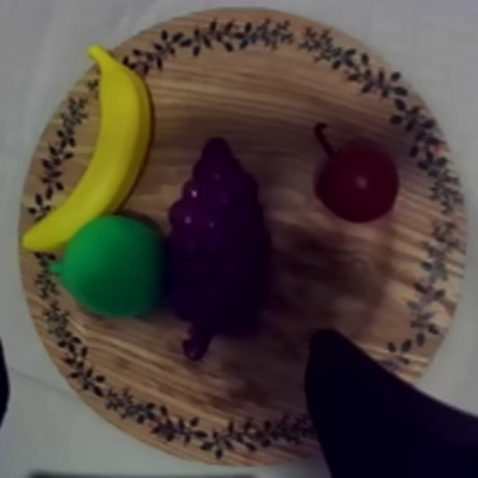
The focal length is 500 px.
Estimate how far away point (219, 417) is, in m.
0.314
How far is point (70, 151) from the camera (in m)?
0.344
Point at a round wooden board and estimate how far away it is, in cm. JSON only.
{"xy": [254, 74], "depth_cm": 30.8}
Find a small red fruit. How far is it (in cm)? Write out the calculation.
Position in the image: (359, 174)
Endpoints: (356, 140), (357, 222)
Span in the image = √((357 − 356)² + (222 − 140)²) = 82 px
True span ≈ 4.5 cm
Distance from the camera = focal length × true span / span in the image = 500 × 4.5 / 82 = 27.4 cm
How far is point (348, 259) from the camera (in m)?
0.293
